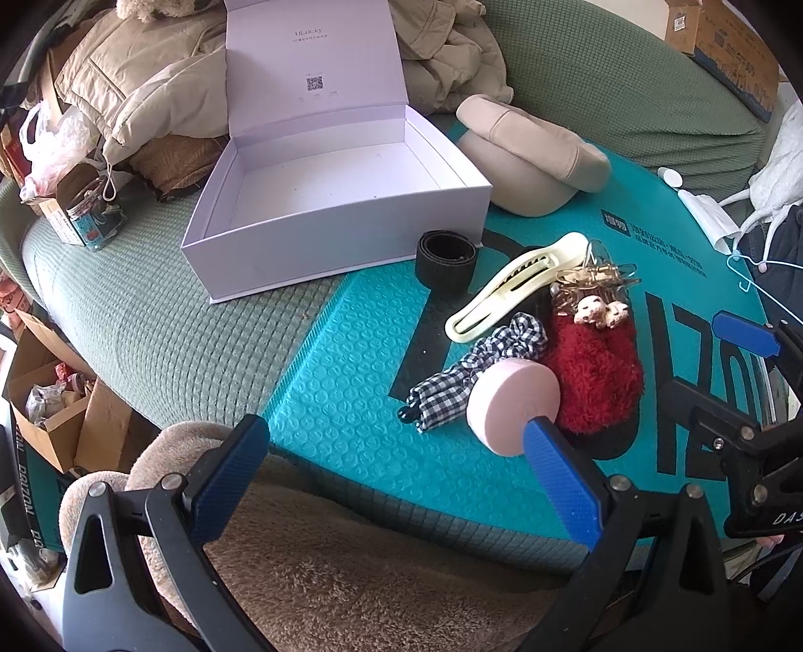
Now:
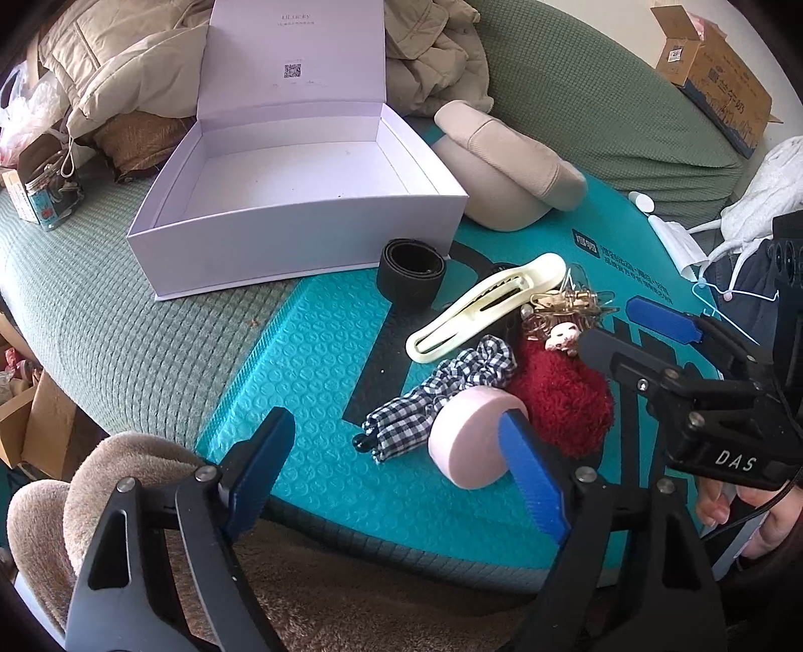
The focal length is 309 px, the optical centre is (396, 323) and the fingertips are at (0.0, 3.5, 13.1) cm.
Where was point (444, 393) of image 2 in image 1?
[480, 366]
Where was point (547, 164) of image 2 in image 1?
[568, 148]
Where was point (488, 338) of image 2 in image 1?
[519, 315]
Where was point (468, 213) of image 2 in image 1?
[496, 202]
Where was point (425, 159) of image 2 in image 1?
[451, 154]
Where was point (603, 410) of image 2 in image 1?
[629, 377]
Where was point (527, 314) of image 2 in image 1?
[556, 291]
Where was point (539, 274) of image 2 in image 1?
[564, 252]
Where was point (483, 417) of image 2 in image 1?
[514, 385]
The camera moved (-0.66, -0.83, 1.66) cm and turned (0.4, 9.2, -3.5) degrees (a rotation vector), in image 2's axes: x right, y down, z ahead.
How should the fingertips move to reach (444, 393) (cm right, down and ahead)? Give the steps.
Same point in image 1: (480, 366)
Lens distortion: small
Corrected for the turn = (480, 366) rotated by (-0.4, -9.2, 3.5) degrees = (426, 370)
Parallax in y = 370 - 393 = -23 px
Pixels from centre = 370 - 323 = 47 px
Depth = (focal length * move down - pixels from centre * move ahead) / parallax = (309 * (-0.83) - 47 * 1.66) / (-23) = (-256.47 - 78.02) / (-23) = -334.49 / (-23) = 14.5 cm
Right of the camera = (x - centre x) * depth / focal length = (444 - 396) * 14.5 / 309 = 2.3 cm
Down from the camera = (y - centre y) * depth / focal length = (393 - 323) * 14.5 / 309 = 3.3 cm
Offset = (right, down, depth) - fingertips = (2.3, 3.3, 14.5) - (0.0, 3.5, 13.1) = (2.3, -0.2, 1.4) cm
Would the fingertips close on that exact spot? maybe
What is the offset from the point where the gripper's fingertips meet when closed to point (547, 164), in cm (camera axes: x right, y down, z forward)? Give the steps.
Same point in image 1: (568, 148)
Lens distortion: too large to triangulate
Estimated depth ~ 24.0 cm
Right of the camera ~ 14.3 cm
Down from the camera ~ -15.1 cm
Offset = (right, down, depth) - fingertips = (14.3, -15.1, 24.0) - (0.0, 3.5, 13.1) = (14.3, -18.6, 10.9) cm
Would the fingertips close on that exact spot? no
